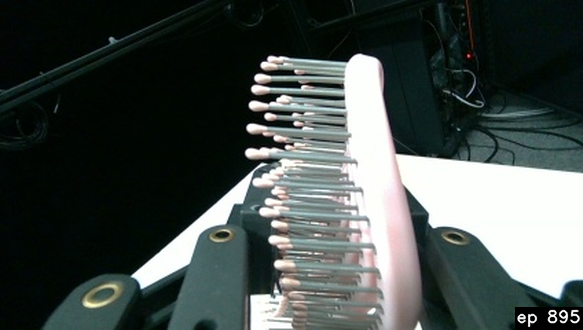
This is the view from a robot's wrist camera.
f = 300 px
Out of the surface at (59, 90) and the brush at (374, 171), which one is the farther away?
the surface at (59, 90)
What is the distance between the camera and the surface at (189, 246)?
approx. 0.461 m
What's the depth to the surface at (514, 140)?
approx. 1.321 m
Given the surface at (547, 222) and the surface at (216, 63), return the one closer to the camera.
the surface at (547, 222)
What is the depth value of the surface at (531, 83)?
approx. 1.348 m
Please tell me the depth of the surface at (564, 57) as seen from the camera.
approx. 1.179 m
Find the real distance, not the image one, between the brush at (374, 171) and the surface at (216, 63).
approx. 1.069 m
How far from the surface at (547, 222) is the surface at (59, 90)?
approx. 1.004 m
